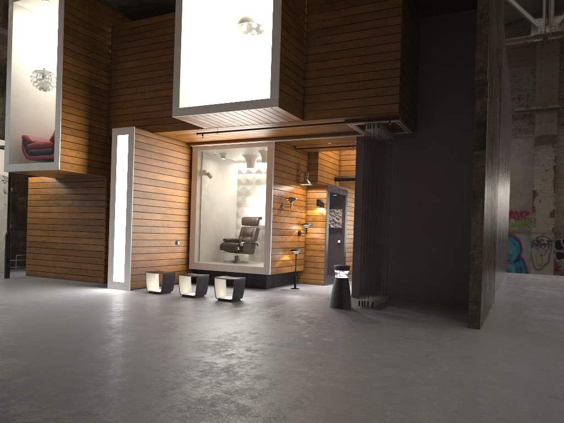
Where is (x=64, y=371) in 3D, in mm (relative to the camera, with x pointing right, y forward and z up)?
(-1758, 3938, -1095)

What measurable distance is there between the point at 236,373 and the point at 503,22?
840 centimetres

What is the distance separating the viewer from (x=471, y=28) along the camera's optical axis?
8.31 meters

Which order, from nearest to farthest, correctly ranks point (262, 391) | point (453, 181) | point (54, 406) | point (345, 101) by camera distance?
point (54, 406), point (262, 391), point (345, 101), point (453, 181)

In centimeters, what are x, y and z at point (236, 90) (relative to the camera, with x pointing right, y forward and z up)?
(-90, 966, 288)

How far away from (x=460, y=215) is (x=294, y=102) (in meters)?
3.41

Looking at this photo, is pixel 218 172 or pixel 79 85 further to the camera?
pixel 218 172

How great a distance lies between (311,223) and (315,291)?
1954 millimetres

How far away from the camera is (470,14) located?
27.3 feet

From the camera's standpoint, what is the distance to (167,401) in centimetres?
333

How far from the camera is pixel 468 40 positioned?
8329 millimetres

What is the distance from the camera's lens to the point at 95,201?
1028 centimetres

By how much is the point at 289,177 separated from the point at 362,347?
6.00 meters

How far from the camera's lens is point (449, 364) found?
453cm

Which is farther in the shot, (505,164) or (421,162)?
(505,164)

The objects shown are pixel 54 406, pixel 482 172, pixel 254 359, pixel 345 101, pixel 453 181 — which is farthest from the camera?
pixel 453 181

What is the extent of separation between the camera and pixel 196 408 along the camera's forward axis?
10.5ft

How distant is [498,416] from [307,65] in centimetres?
642

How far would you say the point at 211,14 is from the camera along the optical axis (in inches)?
350

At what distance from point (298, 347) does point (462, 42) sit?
6296 mm

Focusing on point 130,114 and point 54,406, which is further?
point 130,114

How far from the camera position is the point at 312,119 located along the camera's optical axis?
809cm

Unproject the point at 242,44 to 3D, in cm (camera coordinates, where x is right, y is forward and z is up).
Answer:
(-79, 961, 376)
